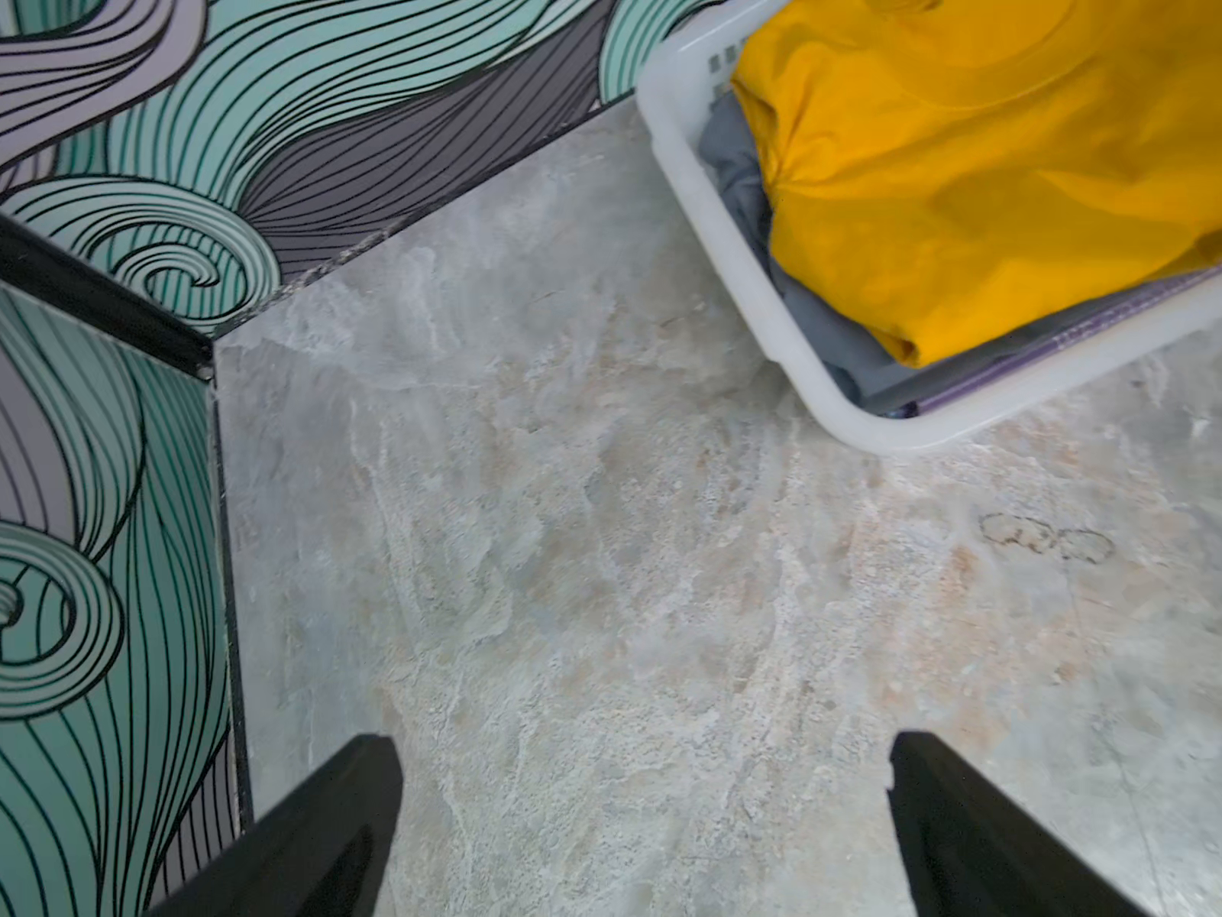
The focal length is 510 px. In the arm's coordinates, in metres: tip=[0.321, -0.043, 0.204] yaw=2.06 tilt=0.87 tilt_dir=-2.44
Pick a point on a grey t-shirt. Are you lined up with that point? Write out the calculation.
Grey t-shirt: at (743, 175)
Going straight down, the gripper lands at: (732, 703)
Offset right in the image ≈ 0.029 m
Offset up in the image ≈ 0.269 m
Image right, in the arm's axes = (cos(yaw), sin(yaw)) = (cos(2.06), sin(2.06)) = (-0.470, 0.883)
Image up, in the arm's axes = (-sin(yaw), cos(yaw)) = (-0.883, -0.470)
Move = offset right × image right + offset up × image up = 0.029 × (-0.470, 0.883) + 0.269 × (-0.883, -0.470) = (-0.251, -0.101) m
Goal = tip + move = (0.321, -0.043) + (-0.251, -0.101) = (0.070, -0.144) m
Distance to move = √((-0.251)² + (-0.101)²) = 0.271 m
Lined up (within 0.02 m)? 0.271 ≥ 0.02, so no
